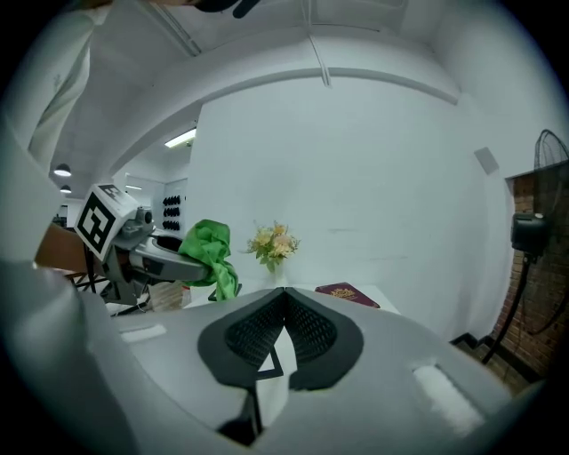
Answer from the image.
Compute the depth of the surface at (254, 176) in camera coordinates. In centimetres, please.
Looks like 71.7 cm.
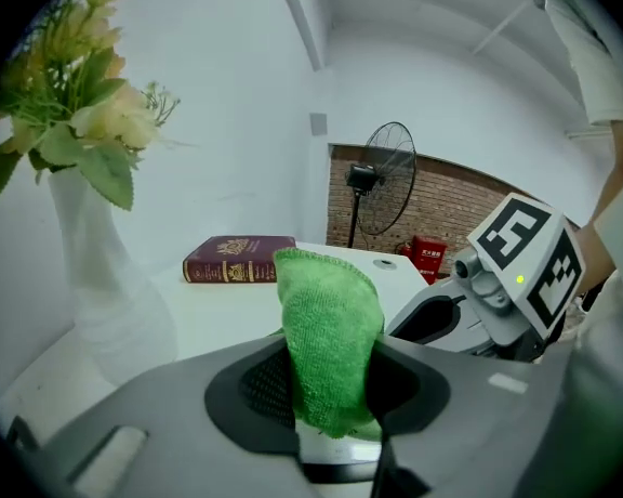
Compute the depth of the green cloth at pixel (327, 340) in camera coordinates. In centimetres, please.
Looks like 6.3 cm.
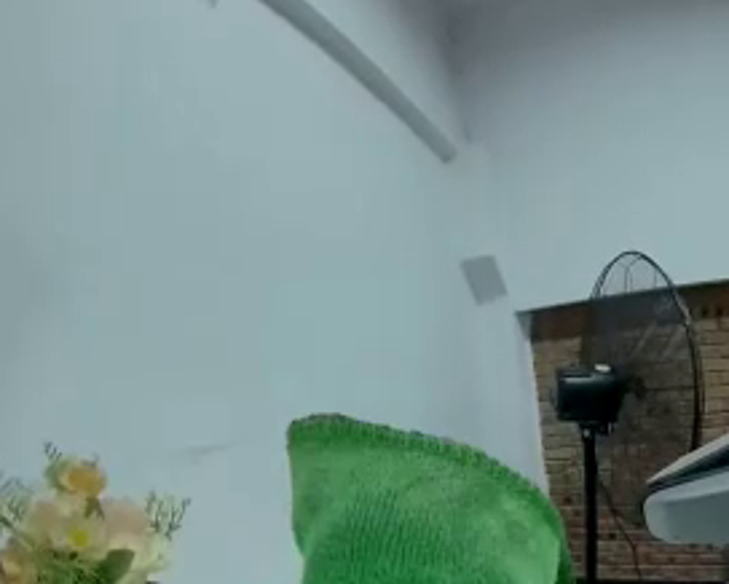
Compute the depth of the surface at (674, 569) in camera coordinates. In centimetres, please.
Looks like 123.7 cm.
